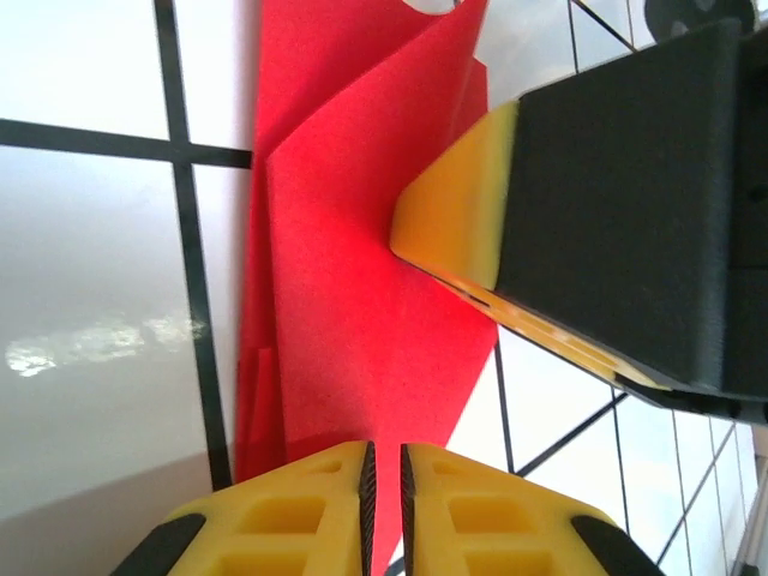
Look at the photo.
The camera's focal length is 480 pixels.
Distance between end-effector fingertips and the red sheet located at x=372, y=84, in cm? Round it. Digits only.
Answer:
9
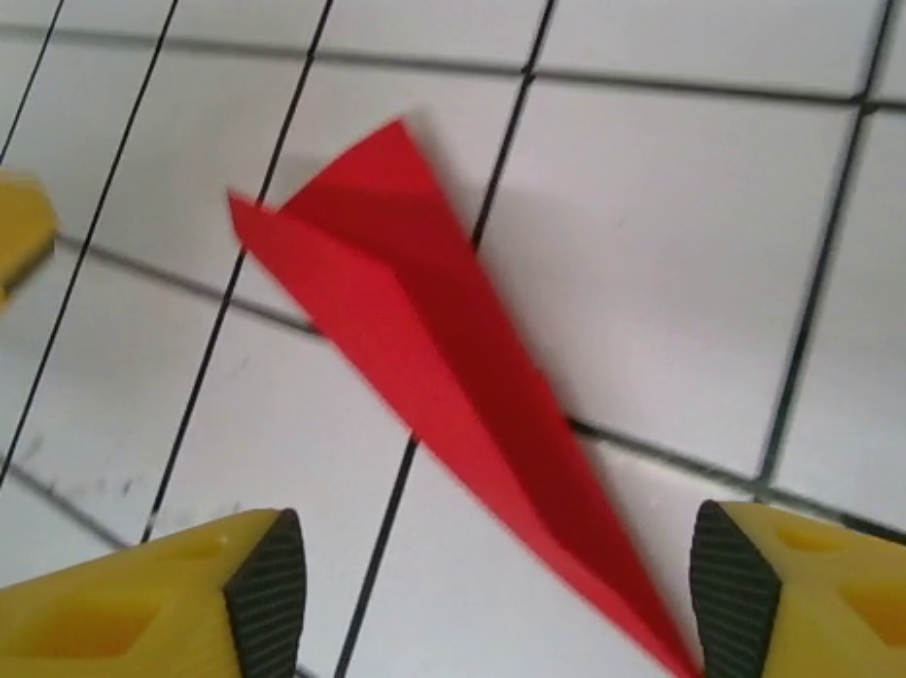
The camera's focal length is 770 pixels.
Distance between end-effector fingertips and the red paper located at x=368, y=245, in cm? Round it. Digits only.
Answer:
17
